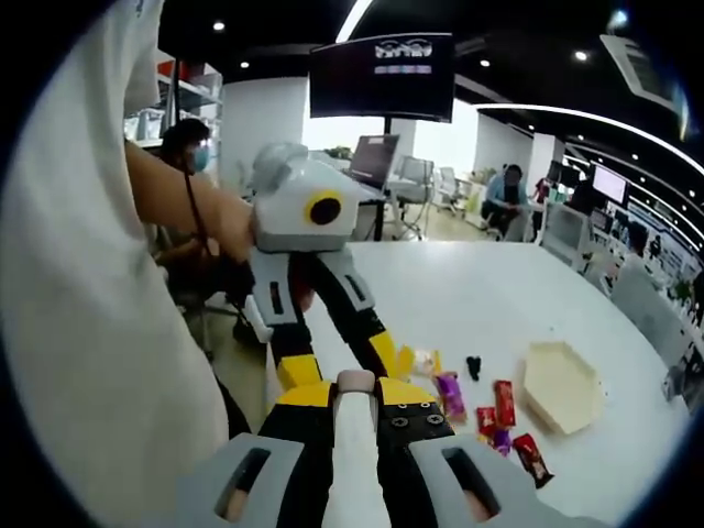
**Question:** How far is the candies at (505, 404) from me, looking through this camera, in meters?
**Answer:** 0.247 meters or so.

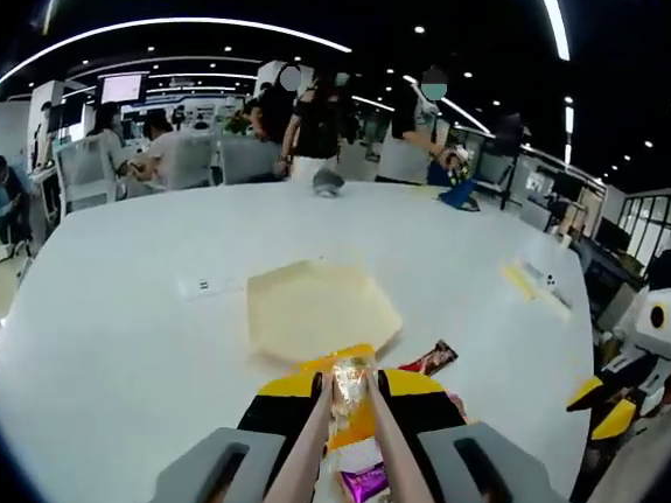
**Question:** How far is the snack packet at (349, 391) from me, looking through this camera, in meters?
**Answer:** 0.113 meters or so.

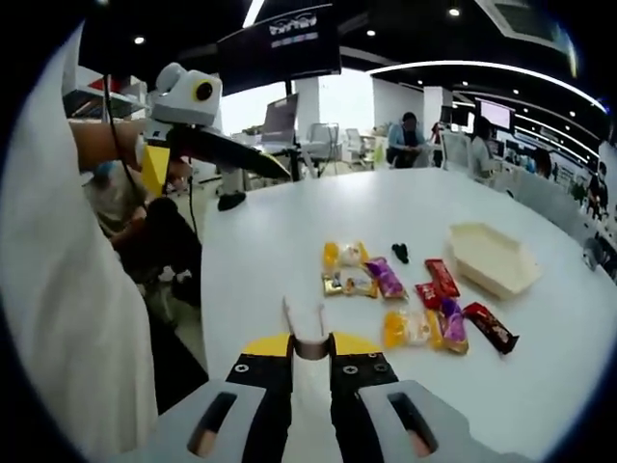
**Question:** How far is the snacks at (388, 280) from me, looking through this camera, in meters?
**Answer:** 0.248 meters or so.

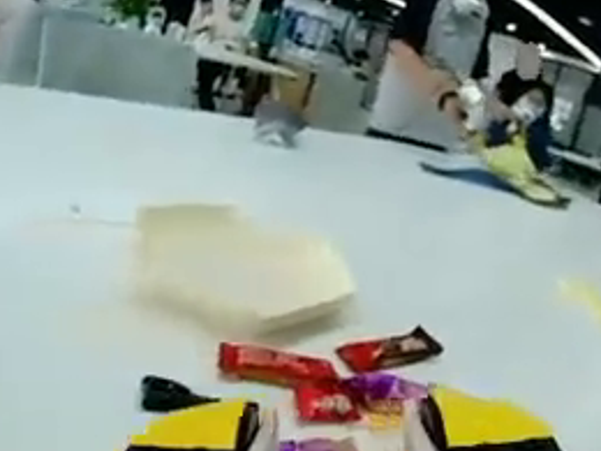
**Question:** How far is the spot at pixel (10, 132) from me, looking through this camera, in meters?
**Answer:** 0.621 meters or so.

